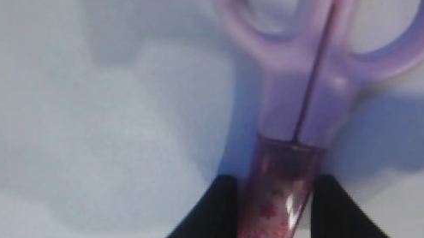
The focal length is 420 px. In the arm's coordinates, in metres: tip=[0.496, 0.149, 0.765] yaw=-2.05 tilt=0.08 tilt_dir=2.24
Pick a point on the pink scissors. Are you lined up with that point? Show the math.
Pink scissors: at (312, 99)
Going straight down, the gripper lands at: (274, 218)
Offset right in the image ≈ 0.008 m
Offset up in the image ≈ 0.037 m
Image right, in the arm's axes = (cos(yaw), sin(yaw)) = (cos(-2.05), sin(-2.05)) = (-0.461, -0.887)
Image up, in the arm's axes = (-sin(yaw), cos(yaw)) = (0.887, -0.461)
Move = offset right × image right + offset up × image up = 0.008 × (-0.461, -0.887) + 0.037 × (0.887, -0.461) = (0.029, -0.024) m
New position = tip + move = (0.496, 0.149) + (0.029, -0.024) = (0.525, 0.125) m
Distance to move = √(0.029² + (-0.024)²) = 0.038 m
Lined up (within 0.02 m)? 0.038 ≥ 0.02, so no
